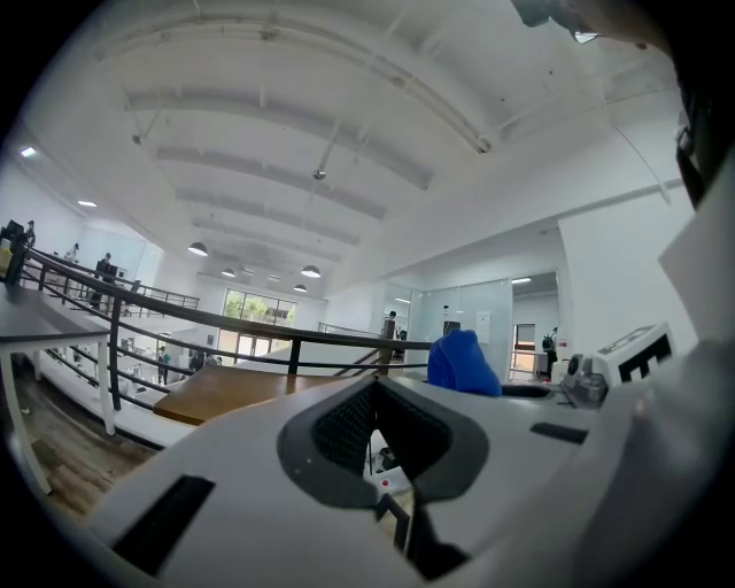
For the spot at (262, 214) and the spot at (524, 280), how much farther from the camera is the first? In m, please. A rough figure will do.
The spot at (262, 214) is 0.6 metres farther back.
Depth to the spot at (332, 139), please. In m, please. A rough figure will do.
That's 1.9 metres.
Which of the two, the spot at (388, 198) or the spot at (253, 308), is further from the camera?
The more distant is the spot at (253, 308).
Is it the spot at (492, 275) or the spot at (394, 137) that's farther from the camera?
It would be the spot at (492, 275).
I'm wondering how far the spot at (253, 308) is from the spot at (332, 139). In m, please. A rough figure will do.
Best guess: 5.5 metres.
